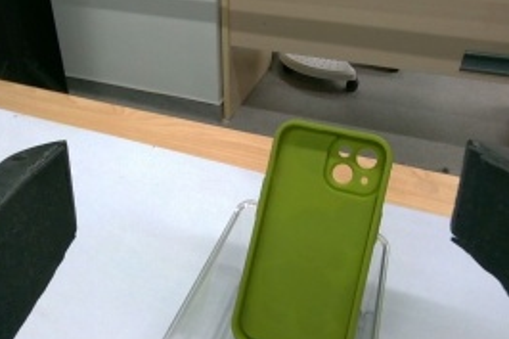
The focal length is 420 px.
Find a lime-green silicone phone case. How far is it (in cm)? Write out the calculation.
Pixel: (318, 211)
Edges: (255, 231), (369, 256)
Size in the image = √((369 - 255)² + (256 - 231)²) = 117 px
Real size ≈ 7.3 cm
Distance = focal length · real size / size in the image = 420 · 7.3 / 117 = 26.2 cm
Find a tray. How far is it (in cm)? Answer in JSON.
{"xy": [198, 338], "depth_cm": 28.1}
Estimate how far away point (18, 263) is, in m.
0.072
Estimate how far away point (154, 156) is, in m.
0.462
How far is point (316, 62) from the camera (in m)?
1.925
